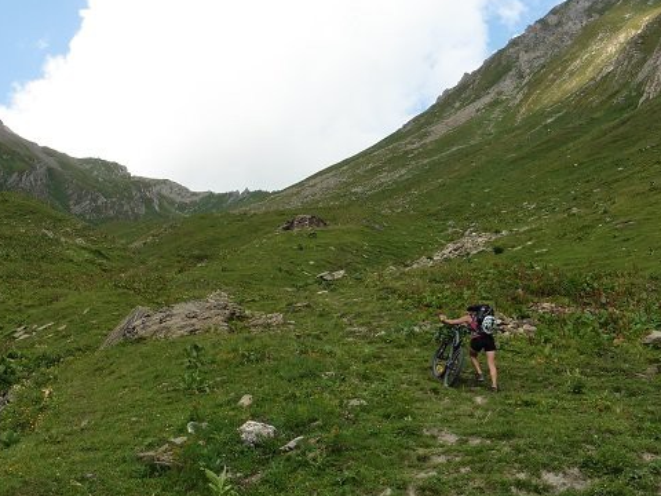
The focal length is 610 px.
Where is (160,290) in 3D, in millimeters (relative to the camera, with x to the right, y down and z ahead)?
(-14206, 3524, 49874)

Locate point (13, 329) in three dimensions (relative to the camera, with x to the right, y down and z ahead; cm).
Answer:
(-2094, 550, 3839)

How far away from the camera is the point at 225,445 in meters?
18.6

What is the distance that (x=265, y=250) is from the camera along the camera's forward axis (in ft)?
198

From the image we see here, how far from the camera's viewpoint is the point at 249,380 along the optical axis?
2372 cm

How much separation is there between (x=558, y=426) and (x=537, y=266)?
28174mm

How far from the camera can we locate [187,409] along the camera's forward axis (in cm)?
2135

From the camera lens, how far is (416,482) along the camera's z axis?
16.4 metres

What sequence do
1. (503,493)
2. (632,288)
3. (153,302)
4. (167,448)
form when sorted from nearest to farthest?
(503,493), (167,448), (632,288), (153,302)

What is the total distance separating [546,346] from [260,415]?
12.9 metres

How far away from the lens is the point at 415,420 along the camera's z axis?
20062 mm

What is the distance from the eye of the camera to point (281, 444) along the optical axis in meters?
18.8

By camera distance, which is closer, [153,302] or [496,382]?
[496,382]

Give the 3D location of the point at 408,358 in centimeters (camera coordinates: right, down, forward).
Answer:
(306, 452, 2657)

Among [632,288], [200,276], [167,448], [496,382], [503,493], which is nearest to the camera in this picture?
[503,493]

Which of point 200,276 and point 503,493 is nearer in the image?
point 503,493

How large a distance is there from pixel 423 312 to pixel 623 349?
9.74 m

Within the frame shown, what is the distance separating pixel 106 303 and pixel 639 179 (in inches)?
2364

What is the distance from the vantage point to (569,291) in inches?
1453

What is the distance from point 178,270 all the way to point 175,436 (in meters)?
45.0

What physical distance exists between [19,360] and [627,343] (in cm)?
2985

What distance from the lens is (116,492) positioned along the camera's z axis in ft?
54.2
